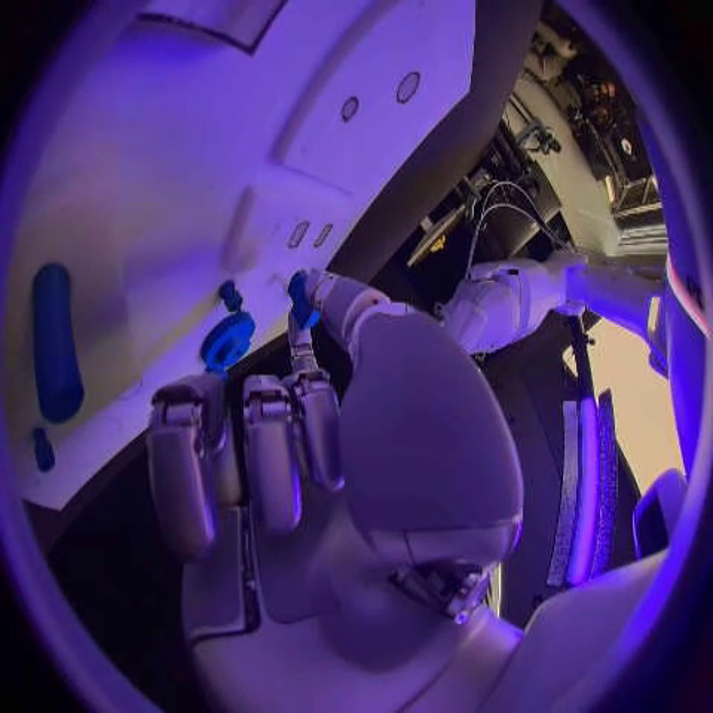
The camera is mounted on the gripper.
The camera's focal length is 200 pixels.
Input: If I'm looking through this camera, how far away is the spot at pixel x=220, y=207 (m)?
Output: 0.082
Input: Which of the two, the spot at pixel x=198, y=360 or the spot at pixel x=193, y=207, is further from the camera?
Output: spot at pixel x=198, y=360
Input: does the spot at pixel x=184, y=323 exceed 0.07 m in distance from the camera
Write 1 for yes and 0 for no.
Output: 1
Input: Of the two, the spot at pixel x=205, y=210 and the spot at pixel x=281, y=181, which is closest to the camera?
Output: spot at pixel x=205, y=210
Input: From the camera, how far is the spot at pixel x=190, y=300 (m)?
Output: 0.112
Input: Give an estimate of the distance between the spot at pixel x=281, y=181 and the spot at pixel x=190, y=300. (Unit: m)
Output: 0.089
